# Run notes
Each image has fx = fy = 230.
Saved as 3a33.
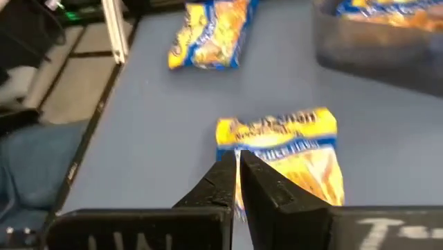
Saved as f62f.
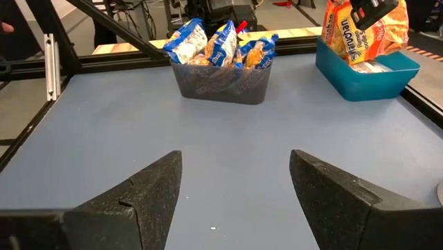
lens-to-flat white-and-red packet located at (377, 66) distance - 19 inches
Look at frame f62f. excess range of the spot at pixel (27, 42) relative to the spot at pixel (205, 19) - 81 inches
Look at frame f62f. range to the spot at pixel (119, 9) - 60 inches
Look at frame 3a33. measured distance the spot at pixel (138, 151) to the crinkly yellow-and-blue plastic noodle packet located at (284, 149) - 7 inches
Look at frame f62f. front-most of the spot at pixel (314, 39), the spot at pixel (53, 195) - the spot at pixel (53, 195)
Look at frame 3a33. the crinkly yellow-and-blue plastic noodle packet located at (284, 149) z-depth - 8 inches
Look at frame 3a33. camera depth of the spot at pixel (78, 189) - 12 inches
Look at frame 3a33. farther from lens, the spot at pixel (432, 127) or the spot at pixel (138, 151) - the spot at pixel (138, 151)
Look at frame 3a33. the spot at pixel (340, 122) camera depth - 9 inches
